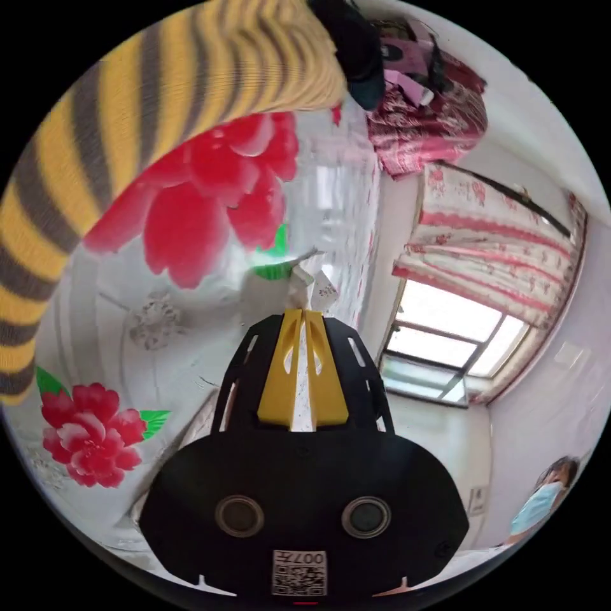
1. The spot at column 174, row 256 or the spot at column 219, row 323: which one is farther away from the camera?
the spot at column 219, row 323
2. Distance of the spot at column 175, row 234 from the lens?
8.3 cm
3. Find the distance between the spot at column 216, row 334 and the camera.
13.4 cm
